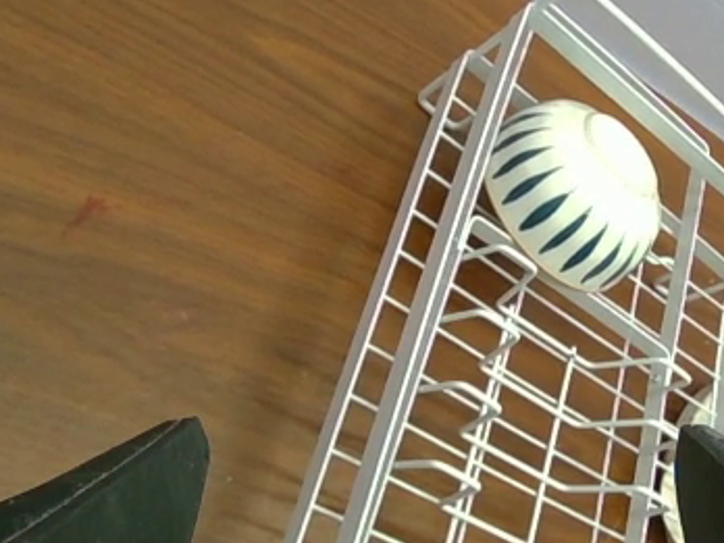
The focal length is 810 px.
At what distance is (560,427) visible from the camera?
1.593ft

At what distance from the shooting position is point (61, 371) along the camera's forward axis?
357mm

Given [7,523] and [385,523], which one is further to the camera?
[385,523]

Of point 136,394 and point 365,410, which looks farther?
point 365,410

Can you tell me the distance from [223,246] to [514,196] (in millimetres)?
146

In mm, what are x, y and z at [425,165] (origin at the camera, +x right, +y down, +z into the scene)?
(34, -54, 420)

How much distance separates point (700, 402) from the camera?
1.806ft

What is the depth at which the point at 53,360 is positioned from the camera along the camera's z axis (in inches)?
14.05

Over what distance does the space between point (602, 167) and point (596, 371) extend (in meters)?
0.166

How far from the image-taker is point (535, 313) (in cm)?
50.0

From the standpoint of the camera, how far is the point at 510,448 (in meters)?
0.459

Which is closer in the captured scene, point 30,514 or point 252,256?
point 30,514

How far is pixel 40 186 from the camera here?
37.6 cm

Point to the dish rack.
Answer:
(489,506)

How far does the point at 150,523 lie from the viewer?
0.127m

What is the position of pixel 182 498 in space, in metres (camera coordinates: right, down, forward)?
(-0.030, 0.038, 0.141)

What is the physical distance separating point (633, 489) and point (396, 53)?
29.4 cm

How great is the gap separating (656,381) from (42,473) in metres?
0.330

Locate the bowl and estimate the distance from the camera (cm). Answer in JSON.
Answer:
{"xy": [573, 188], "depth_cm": 39.6}
